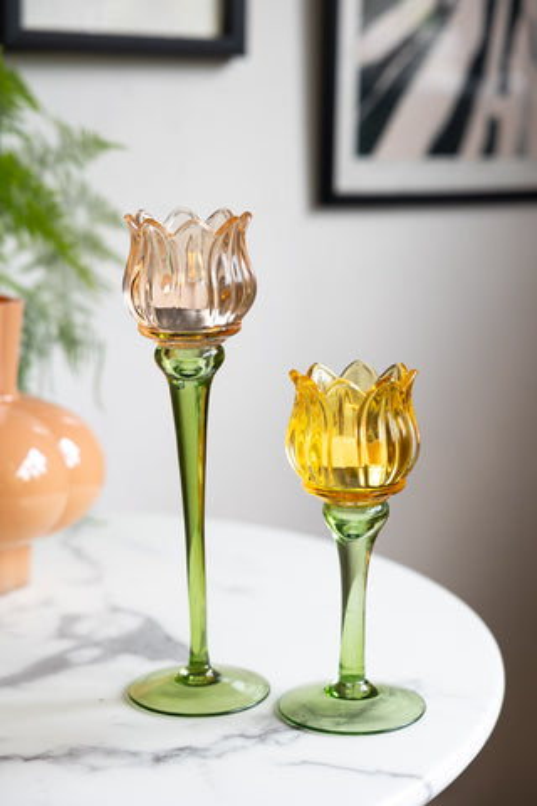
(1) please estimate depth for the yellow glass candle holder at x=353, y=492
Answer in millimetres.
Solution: Somewhere near 1009 mm.
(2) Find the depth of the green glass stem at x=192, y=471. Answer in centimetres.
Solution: The camera is 104.4 cm from the green glass stem at x=192, y=471.
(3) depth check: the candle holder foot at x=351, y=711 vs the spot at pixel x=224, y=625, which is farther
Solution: My answer is the spot at pixel x=224, y=625.
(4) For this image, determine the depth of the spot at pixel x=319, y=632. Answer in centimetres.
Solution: Maybe 118.2 cm.
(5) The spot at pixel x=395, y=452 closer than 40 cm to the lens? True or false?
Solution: false
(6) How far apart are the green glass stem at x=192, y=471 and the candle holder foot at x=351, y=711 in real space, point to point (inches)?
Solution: Around 6.7 in.
